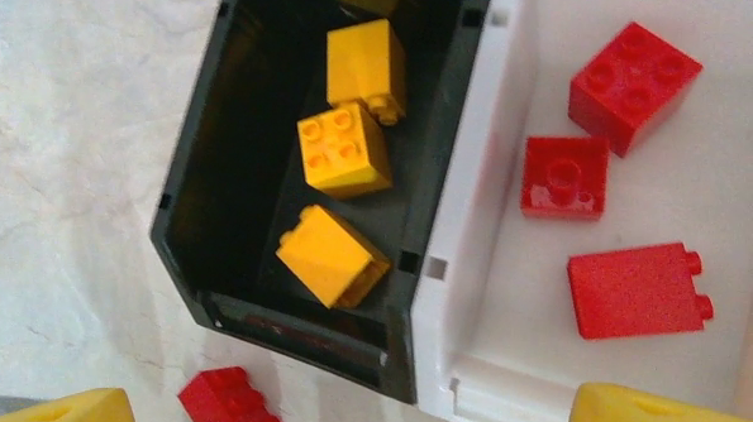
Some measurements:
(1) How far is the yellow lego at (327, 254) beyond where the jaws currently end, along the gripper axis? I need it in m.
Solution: The yellow lego at (327, 254): 0.13 m.
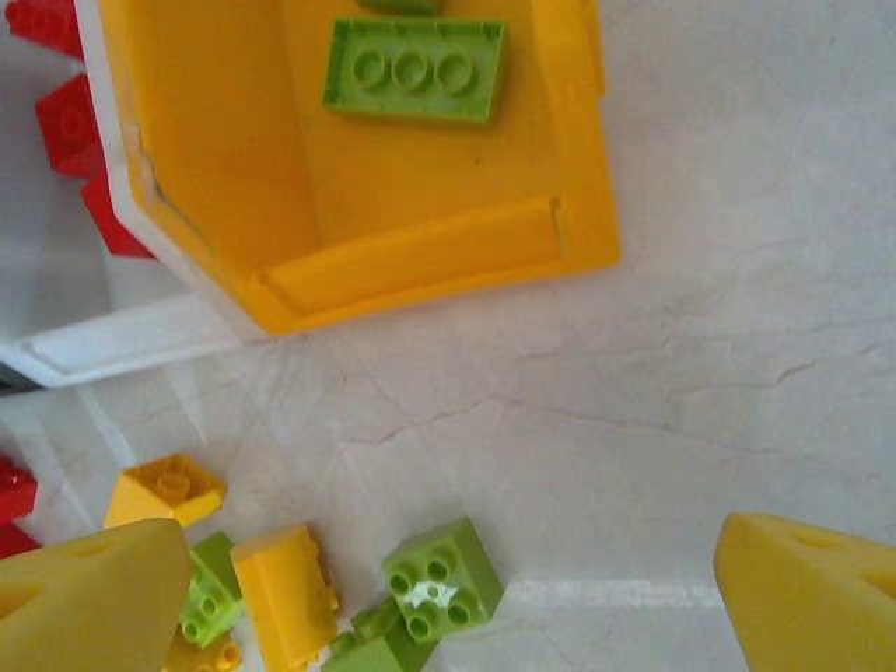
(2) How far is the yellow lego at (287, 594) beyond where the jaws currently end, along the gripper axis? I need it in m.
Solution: The yellow lego at (287, 594): 0.07 m.
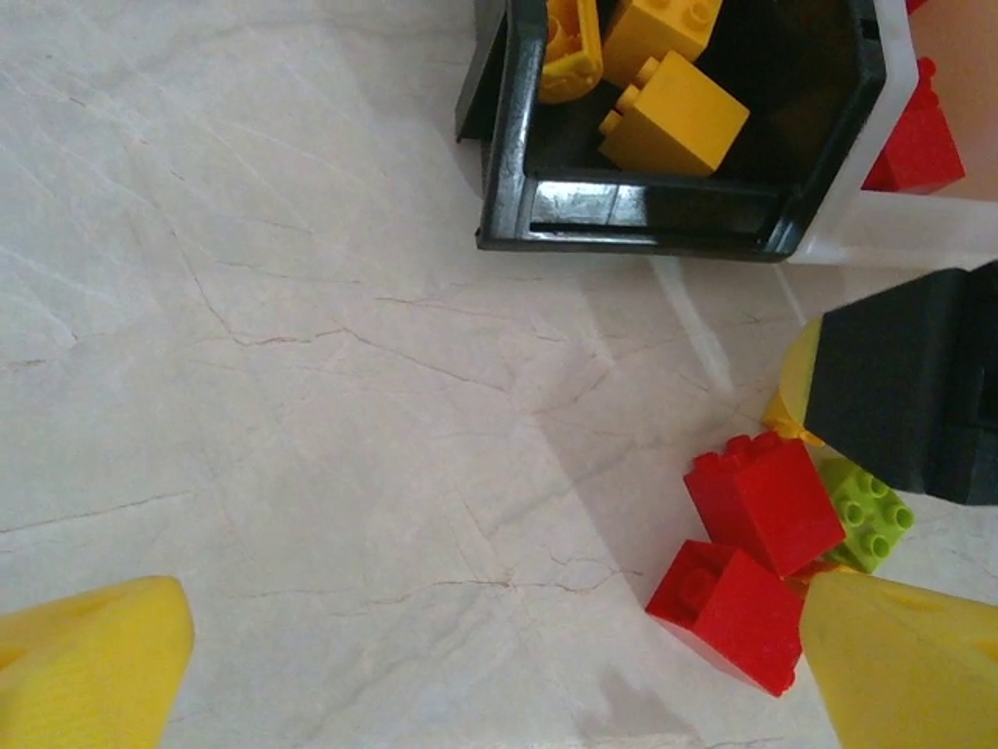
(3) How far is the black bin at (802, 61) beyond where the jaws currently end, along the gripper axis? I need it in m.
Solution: The black bin at (802, 61): 0.16 m.
